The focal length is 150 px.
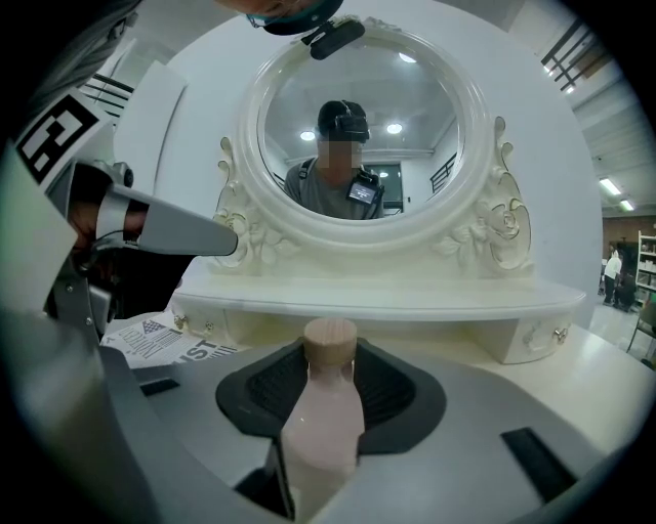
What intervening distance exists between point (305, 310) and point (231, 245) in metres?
0.093

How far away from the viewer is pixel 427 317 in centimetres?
12.0

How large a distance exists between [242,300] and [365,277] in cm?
18.0

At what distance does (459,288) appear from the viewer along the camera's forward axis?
17.4 cm

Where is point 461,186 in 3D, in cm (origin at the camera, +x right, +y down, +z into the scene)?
(21.0, -12.0, 18.8)

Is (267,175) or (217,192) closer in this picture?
(267,175)

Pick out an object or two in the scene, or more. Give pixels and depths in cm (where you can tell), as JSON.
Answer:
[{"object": "raised shelf", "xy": [390, 302], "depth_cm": 15.2}, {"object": "tan cap", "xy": [330, 341], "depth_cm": 9.0}, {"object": "newspaper", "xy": [165, 343]}, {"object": "pale pink bottle", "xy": [326, 421]}, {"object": "oval mirror", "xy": [364, 134]}]

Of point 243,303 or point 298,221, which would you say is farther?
point 298,221

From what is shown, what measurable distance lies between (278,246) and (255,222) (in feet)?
0.222

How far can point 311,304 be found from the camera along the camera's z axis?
0.516 ft

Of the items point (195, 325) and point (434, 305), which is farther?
point (195, 325)

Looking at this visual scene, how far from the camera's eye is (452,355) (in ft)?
0.542

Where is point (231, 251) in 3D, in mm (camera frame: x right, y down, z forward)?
(-83, -9, 117)

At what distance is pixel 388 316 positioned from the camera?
0.426 feet

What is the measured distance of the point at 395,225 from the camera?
0.703 feet

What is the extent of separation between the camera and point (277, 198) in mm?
248

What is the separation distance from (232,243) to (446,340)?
0.303 m

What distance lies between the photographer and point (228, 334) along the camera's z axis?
0.610ft
